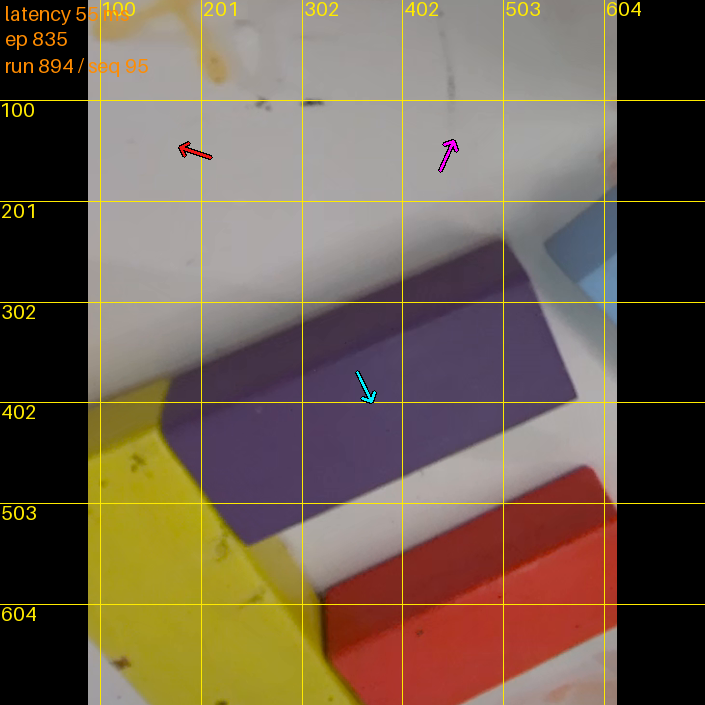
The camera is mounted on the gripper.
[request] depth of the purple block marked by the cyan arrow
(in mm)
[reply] 115 millimeters
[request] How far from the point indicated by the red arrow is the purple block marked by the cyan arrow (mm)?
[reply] 50 millimeters
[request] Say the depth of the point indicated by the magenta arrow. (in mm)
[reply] 104 millimeters
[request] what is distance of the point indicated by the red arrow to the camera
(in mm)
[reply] 100 millimeters
